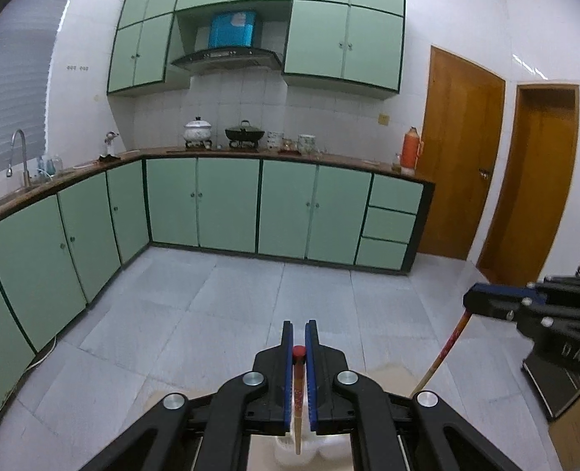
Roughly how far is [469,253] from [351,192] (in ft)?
5.57

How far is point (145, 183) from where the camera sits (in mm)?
1778

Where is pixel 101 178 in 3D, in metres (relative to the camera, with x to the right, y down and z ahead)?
(-1.178, -0.393, 1.267)

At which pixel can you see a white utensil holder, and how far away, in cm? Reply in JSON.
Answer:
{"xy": [310, 450], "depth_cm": 24.2}

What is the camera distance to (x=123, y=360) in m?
0.94

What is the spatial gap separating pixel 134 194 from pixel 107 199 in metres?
0.32

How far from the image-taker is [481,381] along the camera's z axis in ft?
3.04

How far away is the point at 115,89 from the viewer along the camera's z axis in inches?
61.80

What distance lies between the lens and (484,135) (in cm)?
179.4

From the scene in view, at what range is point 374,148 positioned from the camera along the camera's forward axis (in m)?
2.03

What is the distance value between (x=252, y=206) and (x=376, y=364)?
127.9cm

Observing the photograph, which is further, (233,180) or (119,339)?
(233,180)

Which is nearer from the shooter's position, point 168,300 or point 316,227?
point 168,300

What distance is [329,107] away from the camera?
6.372ft

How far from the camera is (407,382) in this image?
467mm

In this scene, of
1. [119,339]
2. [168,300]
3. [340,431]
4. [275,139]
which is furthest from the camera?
[275,139]

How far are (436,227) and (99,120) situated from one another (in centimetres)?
325.8

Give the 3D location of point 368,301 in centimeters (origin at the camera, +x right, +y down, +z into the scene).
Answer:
(50.9, 42.3, 156.9)
